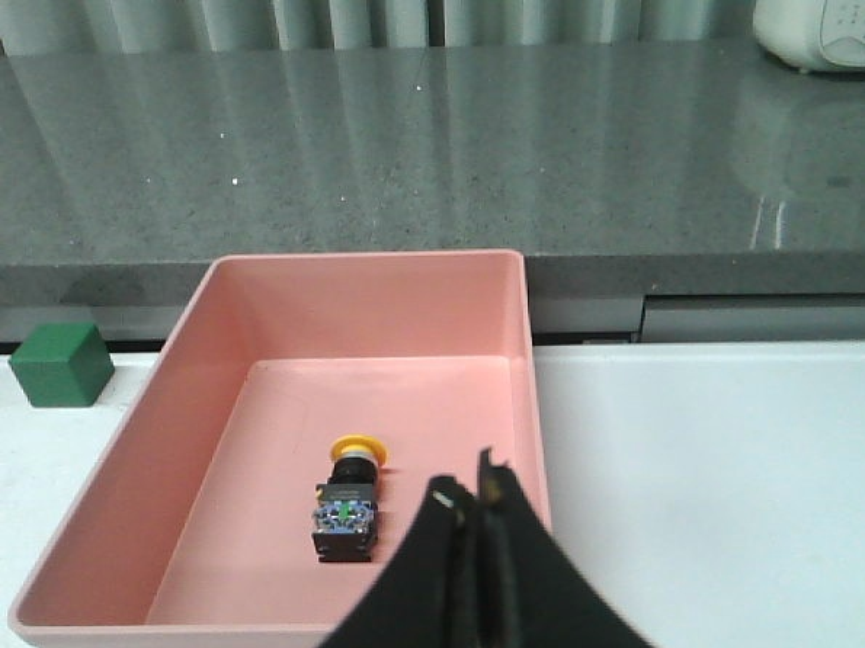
Operator: Which gripper side, left or right, should face away from the button at [351, 499] for a sideways push, as the camera sees it?
Robot: right
Operator: Say someone nudges the pink bin at [191, 320] straight toward the middle of the picture. Would it slide left or right?
Robot: right
